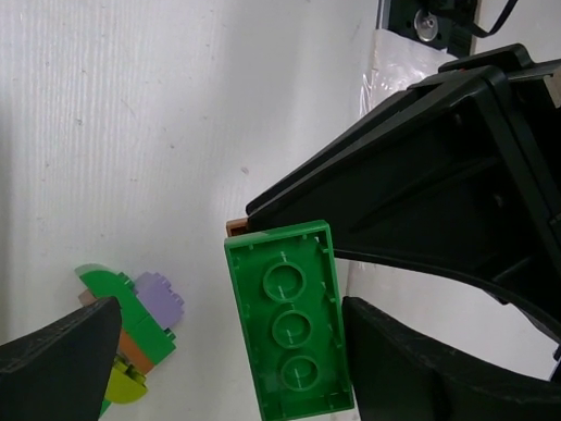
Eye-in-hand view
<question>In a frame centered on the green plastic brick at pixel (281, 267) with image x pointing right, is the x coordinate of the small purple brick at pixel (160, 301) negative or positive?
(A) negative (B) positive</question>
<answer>A</answer>
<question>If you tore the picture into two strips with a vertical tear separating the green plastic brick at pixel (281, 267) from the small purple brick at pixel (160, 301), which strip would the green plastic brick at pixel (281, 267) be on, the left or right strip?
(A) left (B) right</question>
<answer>B</answer>
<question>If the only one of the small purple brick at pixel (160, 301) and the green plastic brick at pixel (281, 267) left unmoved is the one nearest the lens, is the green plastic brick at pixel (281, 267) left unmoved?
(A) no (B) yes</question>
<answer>B</answer>
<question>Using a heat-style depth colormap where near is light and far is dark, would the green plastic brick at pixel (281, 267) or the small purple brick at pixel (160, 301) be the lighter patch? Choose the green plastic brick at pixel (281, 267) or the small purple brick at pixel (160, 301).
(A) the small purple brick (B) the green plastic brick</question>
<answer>B</answer>
